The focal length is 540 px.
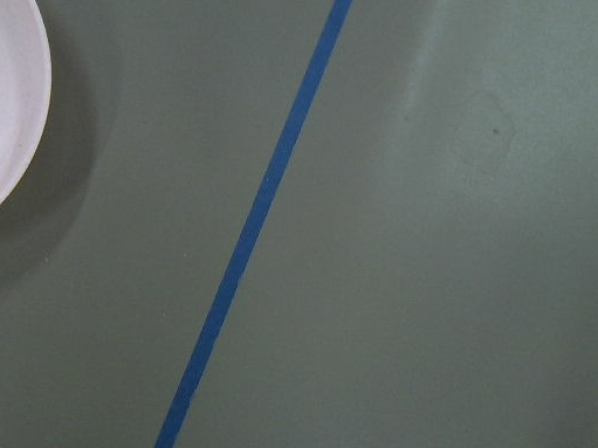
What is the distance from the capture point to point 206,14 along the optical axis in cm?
31.8

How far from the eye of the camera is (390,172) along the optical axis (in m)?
0.332

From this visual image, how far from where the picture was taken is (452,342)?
0.333m

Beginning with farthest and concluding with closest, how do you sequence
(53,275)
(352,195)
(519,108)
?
(519,108)
(352,195)
(53,275)

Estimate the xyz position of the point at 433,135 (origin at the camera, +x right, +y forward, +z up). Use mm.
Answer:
(83, 339, 55)

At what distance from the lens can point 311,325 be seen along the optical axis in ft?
1.044

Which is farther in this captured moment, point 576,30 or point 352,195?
point 576,30

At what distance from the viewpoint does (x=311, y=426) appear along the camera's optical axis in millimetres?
315

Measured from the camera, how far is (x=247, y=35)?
0.322 meters

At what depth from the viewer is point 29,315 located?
291mm

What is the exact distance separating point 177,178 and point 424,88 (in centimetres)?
16.0

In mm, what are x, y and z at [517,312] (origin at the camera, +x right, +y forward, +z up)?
(137, 342, -56)

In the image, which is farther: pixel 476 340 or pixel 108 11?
pixel 476 340

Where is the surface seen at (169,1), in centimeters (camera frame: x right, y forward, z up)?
(-7.5, 31.4, 12.8)

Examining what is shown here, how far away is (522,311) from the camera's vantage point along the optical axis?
34.3cm

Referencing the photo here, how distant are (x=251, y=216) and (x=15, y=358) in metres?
0.150

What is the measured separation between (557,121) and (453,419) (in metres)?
0.200

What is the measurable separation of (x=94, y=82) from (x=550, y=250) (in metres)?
0.294

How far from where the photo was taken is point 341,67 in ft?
1.085

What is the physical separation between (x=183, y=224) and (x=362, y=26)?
16.1cm

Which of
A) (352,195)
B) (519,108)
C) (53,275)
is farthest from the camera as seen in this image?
(519,108)

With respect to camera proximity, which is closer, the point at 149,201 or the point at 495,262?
the point at 149,201

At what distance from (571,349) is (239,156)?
242 millimetres
